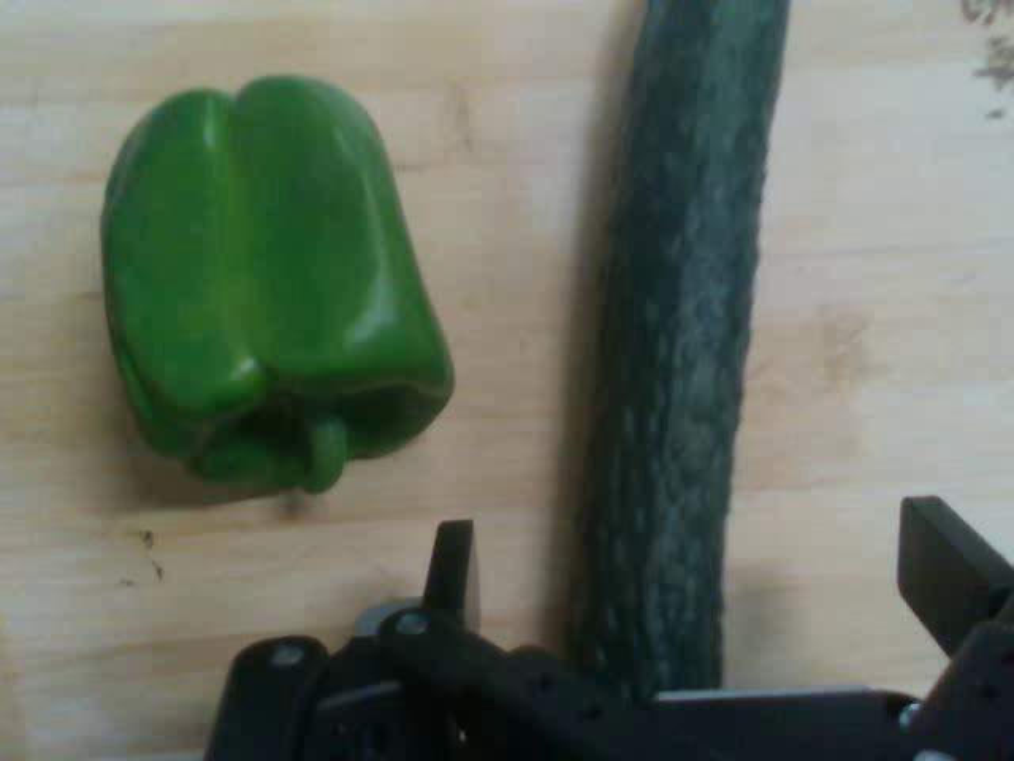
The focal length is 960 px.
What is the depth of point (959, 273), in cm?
26.5
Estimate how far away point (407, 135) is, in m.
0.265
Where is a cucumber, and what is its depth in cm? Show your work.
Pixel: (677, 273)
Edge pixels: (598, 339), (744, 354)
Apparent size = √((744 - 598)² + (354 - 339)²) = 147 px
True size ≈ 3.5 cm
Depth = focal length · true size / apparent size = 960 · 3.5 / 147 = 22.9 cm
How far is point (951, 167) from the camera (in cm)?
27.4
